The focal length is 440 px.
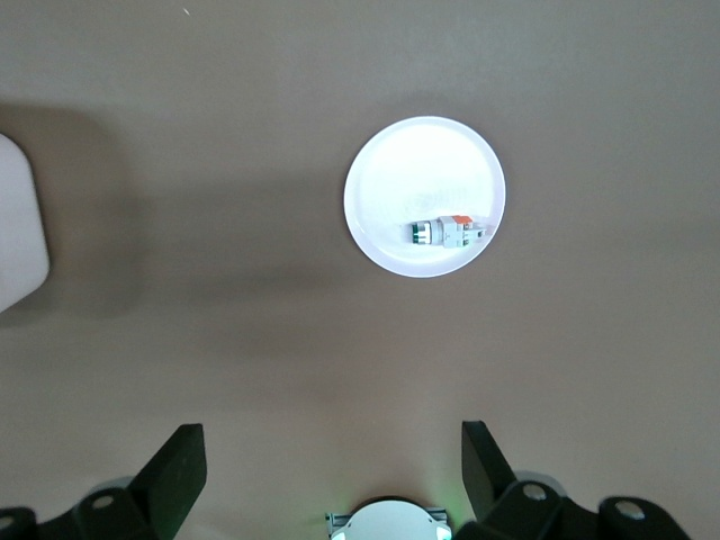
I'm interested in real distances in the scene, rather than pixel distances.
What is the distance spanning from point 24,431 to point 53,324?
190 millimetres

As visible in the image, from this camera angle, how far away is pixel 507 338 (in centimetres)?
57.4

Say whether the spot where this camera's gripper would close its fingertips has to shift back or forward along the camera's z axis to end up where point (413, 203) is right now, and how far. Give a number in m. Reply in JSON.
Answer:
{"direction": "forward", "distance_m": 0.348}

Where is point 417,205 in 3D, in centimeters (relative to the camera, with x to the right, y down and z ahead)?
(6.5, -7.8, 51.2)

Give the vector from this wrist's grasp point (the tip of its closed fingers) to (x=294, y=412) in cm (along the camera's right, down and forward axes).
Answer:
(-8.6, 13.8, 44.8)

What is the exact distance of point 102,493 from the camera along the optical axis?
106mm

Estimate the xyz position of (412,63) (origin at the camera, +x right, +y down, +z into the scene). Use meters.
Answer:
(0.053, -0.223, 0.465)

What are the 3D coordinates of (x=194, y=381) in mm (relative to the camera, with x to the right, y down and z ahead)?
(-231, 151, 595)

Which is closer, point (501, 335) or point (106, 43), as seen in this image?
point (106, 43)

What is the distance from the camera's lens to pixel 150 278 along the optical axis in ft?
1.788

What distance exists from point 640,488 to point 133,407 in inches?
30.06

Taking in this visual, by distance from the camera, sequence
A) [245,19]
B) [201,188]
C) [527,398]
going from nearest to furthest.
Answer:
[245,19] < [201,188] < [527,398]

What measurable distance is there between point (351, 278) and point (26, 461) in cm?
56.4

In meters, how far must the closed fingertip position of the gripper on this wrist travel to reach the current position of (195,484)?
0.051

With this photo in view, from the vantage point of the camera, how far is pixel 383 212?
1.688 feet

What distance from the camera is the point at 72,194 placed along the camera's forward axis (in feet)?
1.670

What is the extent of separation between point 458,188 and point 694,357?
408 mm

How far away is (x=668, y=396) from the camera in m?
0.605

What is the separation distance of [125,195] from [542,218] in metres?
0.497

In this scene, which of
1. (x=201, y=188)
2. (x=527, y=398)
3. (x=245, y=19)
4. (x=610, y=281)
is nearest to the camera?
(x=245, y=19)

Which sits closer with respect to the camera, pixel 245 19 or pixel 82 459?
pixel 245 19

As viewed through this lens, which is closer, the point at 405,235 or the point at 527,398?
the point at 405,235

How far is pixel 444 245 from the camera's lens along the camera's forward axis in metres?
0.496

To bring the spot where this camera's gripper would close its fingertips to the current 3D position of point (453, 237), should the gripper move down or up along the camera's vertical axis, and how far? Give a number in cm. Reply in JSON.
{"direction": "up", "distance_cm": 9.8}

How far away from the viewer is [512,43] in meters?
0.458

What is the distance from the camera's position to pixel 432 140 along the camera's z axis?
484 mm

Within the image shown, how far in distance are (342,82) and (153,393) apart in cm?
47.8
